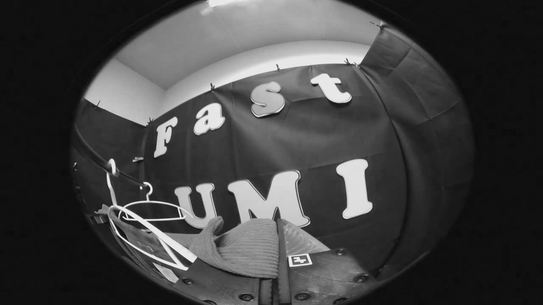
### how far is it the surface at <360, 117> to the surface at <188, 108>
110.6 centimeters

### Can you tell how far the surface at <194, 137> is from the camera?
70.4 centimeters

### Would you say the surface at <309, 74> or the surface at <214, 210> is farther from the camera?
The surface at <309, 74>

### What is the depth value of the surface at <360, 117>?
54.5 centimeters

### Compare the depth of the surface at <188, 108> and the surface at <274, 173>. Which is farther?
The surface at <188, 108>

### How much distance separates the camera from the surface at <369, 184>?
45.0 centimeters

